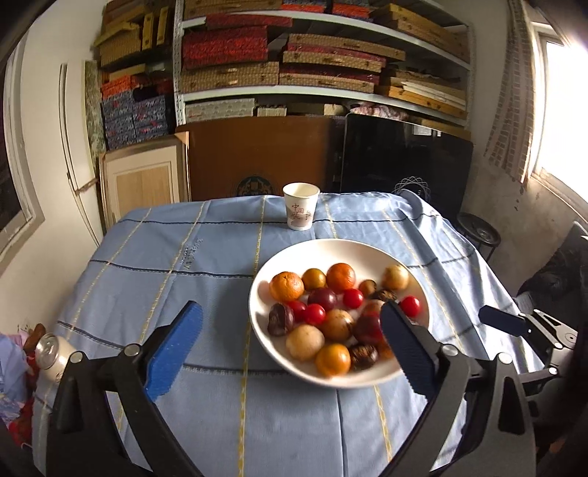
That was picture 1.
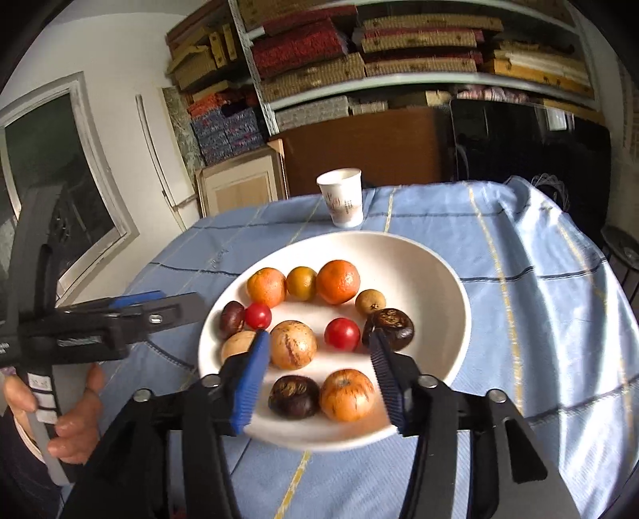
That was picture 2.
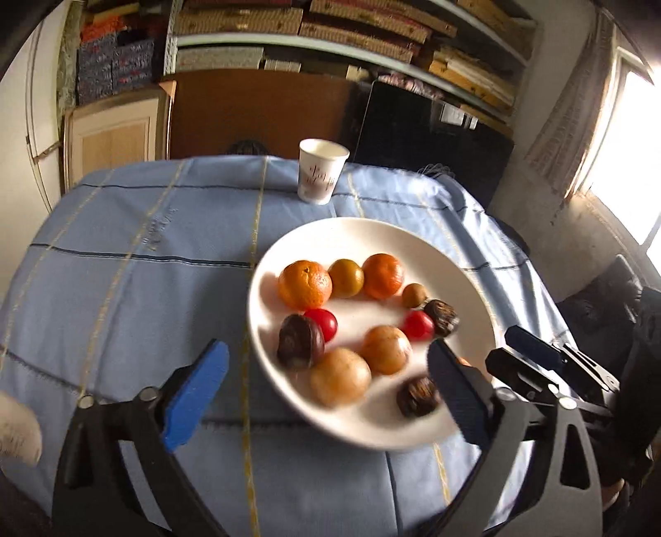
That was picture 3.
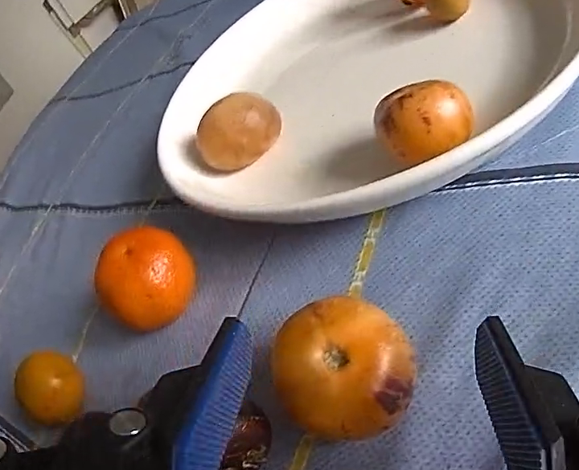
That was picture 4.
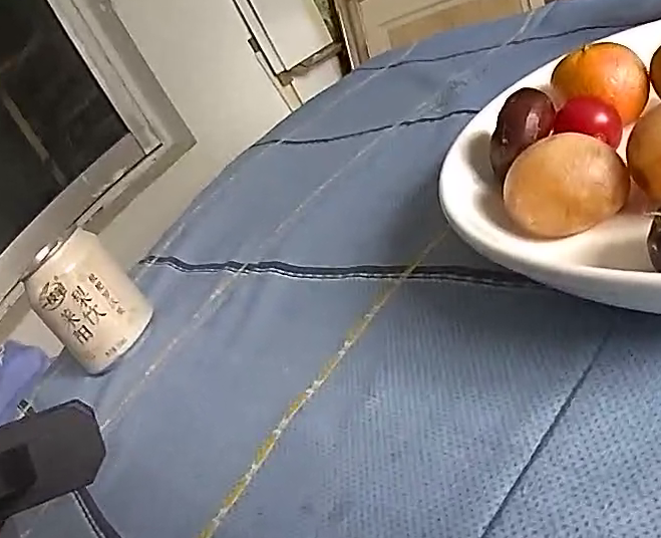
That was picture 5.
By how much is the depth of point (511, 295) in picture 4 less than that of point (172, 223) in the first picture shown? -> 13.3 inches
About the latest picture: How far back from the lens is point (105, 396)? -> ~15.0 inches
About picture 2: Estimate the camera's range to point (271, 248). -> ~16.4 inches
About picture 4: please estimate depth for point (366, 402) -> ~5.2 inches
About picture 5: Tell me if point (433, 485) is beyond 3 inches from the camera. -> Yes
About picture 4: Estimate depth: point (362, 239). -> ~8.0 inches
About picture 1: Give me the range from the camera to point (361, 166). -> ~46.3 inches
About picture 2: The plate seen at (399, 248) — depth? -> ~10.8 inches
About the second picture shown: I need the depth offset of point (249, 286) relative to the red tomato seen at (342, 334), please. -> ~2.7 inches
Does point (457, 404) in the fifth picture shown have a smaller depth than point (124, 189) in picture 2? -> Yes
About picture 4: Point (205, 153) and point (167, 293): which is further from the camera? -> Point (205, 153)
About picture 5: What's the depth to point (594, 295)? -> ~6.2 inches
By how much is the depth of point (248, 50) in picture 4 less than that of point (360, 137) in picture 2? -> 28.3 inches
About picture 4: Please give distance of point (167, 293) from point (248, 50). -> ~7.8 inches
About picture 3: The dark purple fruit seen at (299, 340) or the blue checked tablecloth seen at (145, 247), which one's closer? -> The dark purple fruit
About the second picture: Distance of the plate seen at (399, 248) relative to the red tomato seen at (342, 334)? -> ~5.2 inches
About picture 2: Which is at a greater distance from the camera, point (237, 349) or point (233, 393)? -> Point (237, 349)
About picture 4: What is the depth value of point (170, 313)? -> ~8.5 inches
